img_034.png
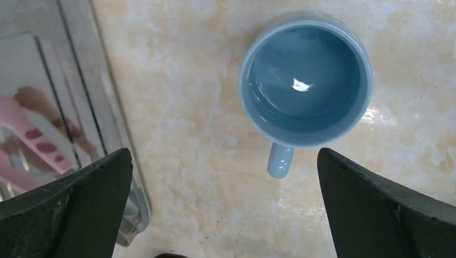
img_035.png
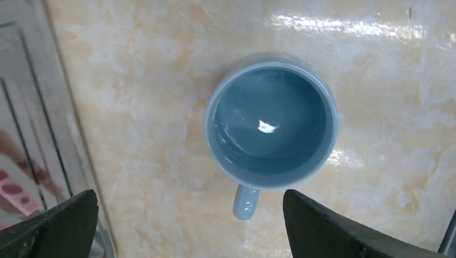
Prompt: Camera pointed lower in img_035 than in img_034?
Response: No

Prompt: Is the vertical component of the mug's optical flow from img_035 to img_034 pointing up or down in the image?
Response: Up

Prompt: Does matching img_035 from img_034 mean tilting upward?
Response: Yes

